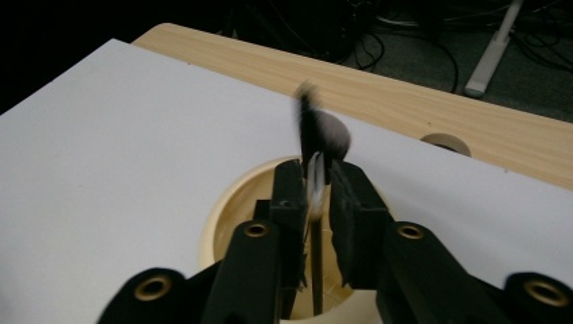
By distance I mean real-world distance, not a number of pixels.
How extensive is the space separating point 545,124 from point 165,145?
0.390 meters

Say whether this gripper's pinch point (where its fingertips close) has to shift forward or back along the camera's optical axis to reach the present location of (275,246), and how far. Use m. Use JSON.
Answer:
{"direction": "back", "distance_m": 0.050}

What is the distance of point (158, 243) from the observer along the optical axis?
0.850 ft

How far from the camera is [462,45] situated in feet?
4.237

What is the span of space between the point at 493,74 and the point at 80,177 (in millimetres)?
1389

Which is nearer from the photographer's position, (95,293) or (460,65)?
(95,293)

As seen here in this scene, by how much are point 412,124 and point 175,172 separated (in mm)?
254

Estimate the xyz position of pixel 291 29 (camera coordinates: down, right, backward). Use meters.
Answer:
(-0.598, 0.022, -1.316)

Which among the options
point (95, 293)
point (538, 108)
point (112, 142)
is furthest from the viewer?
point (538, 108)

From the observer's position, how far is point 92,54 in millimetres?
489

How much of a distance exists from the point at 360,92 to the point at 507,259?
0.223 meters

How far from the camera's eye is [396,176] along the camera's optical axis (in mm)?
255

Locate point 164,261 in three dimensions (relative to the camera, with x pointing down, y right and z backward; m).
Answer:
(0.084, -0.103, -0.248)

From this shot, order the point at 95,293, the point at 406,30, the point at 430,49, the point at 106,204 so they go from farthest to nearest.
the point at 406,30
the point at 430,49
the point at 106,204
the point at 95,293

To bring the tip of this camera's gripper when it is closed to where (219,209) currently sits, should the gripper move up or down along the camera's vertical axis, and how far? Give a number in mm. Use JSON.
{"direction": "down", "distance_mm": 19}

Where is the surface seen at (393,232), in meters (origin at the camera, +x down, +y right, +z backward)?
(0.016, 0.025, -0.068)

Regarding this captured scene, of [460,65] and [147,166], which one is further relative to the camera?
[460,65]

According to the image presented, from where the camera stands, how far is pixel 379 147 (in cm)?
27.5

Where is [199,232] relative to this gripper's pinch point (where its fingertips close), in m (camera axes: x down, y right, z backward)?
(0.056, -0.085, -0.145)

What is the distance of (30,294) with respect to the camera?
0.254 meters

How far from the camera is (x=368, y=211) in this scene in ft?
0.233

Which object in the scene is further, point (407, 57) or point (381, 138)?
point (407, 57)

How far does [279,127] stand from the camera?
31.3 cm

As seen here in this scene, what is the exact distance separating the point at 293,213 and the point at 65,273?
0.287m

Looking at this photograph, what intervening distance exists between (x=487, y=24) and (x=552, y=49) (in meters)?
0.267

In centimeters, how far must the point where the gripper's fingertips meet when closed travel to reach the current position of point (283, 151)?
18.1

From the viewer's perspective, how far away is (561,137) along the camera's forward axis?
0.888 ft
